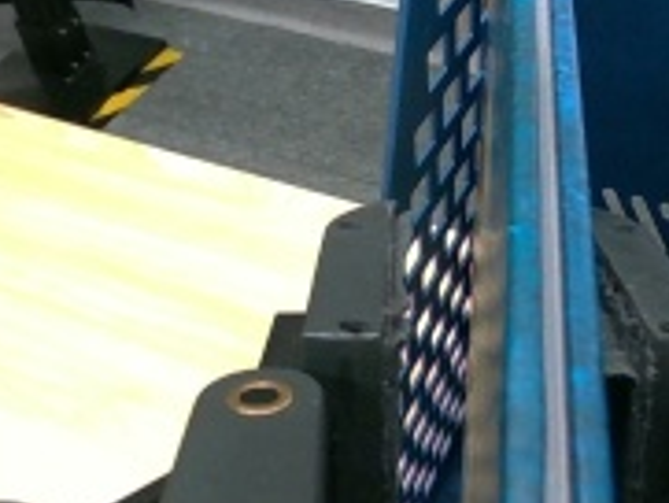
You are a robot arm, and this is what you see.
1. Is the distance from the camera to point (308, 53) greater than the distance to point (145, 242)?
Yes.
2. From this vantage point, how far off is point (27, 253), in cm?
50 centimeters.
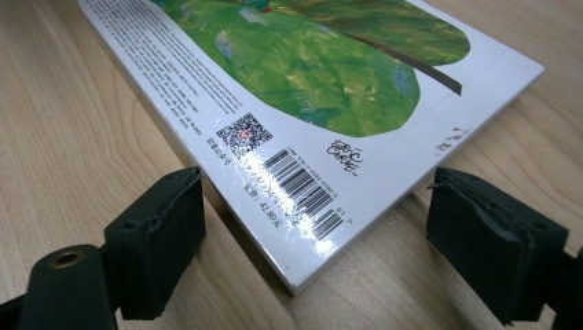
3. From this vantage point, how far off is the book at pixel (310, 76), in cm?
11 centimeters.
